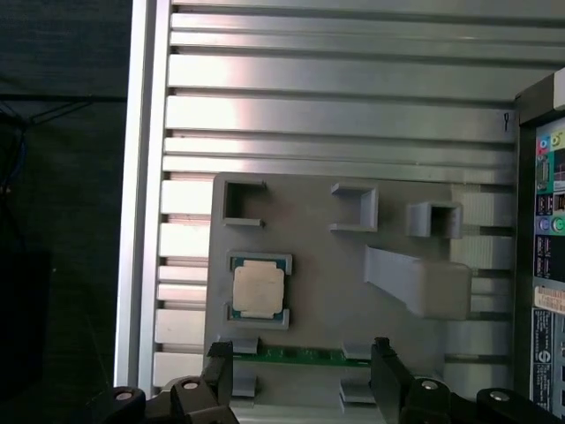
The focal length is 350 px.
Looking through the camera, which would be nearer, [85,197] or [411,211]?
[411,211]

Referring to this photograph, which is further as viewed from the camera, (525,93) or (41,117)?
(41,117)

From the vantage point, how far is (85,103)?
1.18 m

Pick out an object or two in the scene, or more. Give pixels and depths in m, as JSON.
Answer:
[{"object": "thin green board", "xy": [296, 354], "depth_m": 0.301}, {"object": "cpu", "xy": [258, 290], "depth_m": 0.301}]

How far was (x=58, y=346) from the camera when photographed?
1171 mm

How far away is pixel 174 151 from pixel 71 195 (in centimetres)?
106.4

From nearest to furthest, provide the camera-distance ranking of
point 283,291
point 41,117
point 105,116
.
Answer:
1. point 283,291
2. point 41,117
3. point 105,116

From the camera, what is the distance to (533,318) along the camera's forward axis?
305 millimetres

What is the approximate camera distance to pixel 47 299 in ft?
3.85

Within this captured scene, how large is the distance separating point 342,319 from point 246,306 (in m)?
0.09

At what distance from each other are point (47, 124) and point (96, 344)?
2.530 feet

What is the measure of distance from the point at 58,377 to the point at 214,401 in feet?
4.57

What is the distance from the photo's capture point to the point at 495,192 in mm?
327

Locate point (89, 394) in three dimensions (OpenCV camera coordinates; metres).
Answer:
(-0.647, 0.605, 1.172)

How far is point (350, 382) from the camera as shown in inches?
12.28

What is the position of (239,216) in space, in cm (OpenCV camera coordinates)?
(-3.7, 0.1, 31.8)

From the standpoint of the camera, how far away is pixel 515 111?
0.32 meters

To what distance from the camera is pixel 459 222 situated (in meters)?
0.28
